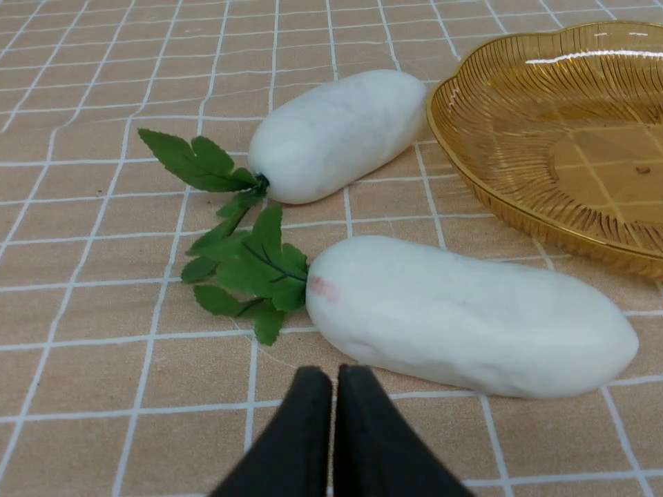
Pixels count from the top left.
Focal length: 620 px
Operator: How far does the spot at pixel (x=500, y=343) lie from the point of view of this shot? (in centimetres) Return JSON.
Robot: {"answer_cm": 22.6}
Operator: At what distance from the camera does the spot at pixel (x=190, y=355) appear? (in centimetres) Return JSON.
Robot: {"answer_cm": 27.9}
Operator: distance from camera to the spot at pixel (x=548, y=471)? (in centimetres) Return JSON.
Robot: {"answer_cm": 23.1}
Operator: Is the spot at pixel (x=606, y=43) or is the spot at pixel (x=276, y=172) the farther one from the camera? Return JSON.
Robot: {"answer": "spot at pixel (x=606, y=43)"}
Operator: Quick one: depth of the spot at pixel (x=43, y=322)? (in centimetres) Return JSON.
Robot: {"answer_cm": 29.9}
